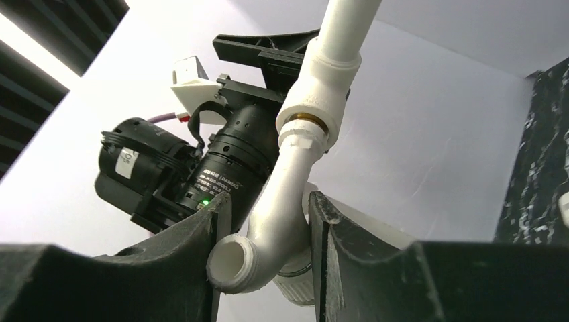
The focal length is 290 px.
Prompt: Depth reading at the spot at [213, 174], in centimeters? Roughly is fine.
Response: Approx. 22 cm.

Prompt: Let me know the depth of the spot at [282, 145]. I need it in centimeters. Roughly is fine.
Response: Approx. 16 cm.

Prompt: Work out how far the spot at [311, 136] is from the camera's viewpoint. I need it in centimeters. Roughly is fine.
Response: Approx. 15 cm.

Prompt: Say which is more distant from the camera: the spot at [335, 180] or the spot at [283, 282].
Response: The spot at [335, 180].

Prompt: I'd like the distance from the camera to the spot at [413, 227]. I need it in centimeters. Roughly is fine.
Response: Approx. 59 cm.

Prompt: How much distance separates the camera from the spot at [31, 157], in centimeters? Roughly is fine.
Response: Approx. 62 cm.

Prompt: Report the point-to-point distance between the spot at [282, 145] and the spot at [213, 174]. I need it in centimeters. Roughly is fine.
Response: Approx. 8 cm.

Prompt: Quick check: how far is the spot at [413, 227] from the spot at [31, 157], in centimeters? Roughly is fine.
Response: Approx. 82 cm.

